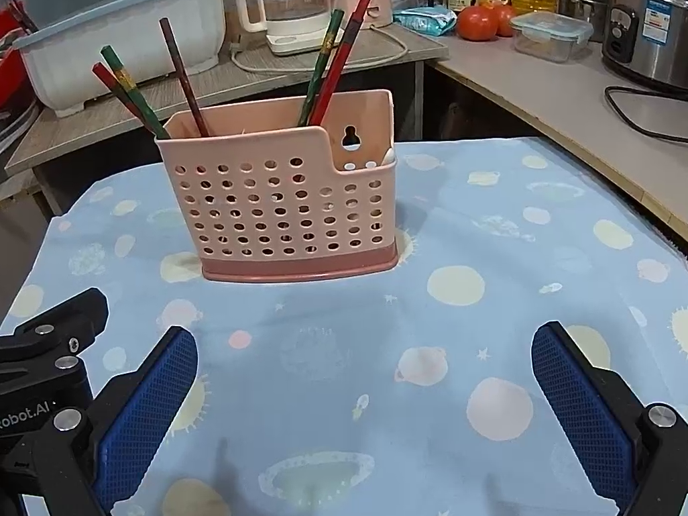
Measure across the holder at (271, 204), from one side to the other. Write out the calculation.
Real span ≈ 15.8 cm
Edge pixels: (272, 99), (289, 281)
Span in pixels = √((289 − 272)² + (281 − 99)²) = 183 px
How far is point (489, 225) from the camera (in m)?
0.408
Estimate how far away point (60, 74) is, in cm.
54.3
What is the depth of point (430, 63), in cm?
73.7
